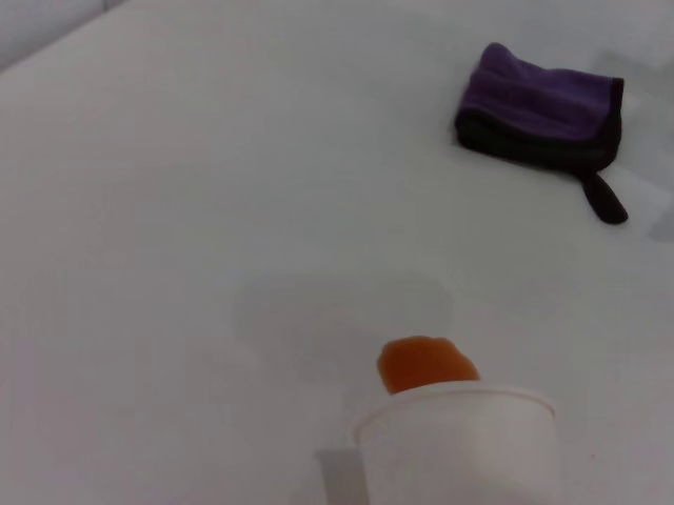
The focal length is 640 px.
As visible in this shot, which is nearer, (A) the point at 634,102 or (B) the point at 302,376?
(B) the point at 302,376

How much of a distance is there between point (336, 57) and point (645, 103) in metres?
0.235

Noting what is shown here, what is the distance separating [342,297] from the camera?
12.51 inches

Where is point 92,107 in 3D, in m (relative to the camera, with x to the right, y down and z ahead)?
(-0.145, -0.090, 0.394)

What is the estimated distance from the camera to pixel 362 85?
1.486ft

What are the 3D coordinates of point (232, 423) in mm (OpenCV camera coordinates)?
(-40, 69, 263)

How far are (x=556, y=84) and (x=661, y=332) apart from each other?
202mm

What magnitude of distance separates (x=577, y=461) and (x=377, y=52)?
0.331m

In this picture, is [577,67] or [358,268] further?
[577,67]

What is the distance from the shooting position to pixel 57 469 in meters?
0.241

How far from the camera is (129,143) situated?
37.6 cm

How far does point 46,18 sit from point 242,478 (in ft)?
1.141

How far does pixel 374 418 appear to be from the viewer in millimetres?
214

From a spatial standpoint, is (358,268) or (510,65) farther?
(510,65)

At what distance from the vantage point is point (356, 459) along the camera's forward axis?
0.261 meters

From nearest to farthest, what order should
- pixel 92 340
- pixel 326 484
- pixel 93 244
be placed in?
pixel 326 484 → pixel 92 340 → pixel 93 244

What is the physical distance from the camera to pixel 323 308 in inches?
12.24

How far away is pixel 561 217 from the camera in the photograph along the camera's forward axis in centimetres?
38.3

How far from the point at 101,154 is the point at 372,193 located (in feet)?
0.512

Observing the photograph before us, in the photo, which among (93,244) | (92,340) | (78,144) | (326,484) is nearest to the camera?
(326,484)

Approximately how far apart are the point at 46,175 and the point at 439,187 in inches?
8.73

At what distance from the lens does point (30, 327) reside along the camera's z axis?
11.09 inches

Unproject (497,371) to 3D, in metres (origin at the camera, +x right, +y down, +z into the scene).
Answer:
(0.078, 0.054, 0.299)
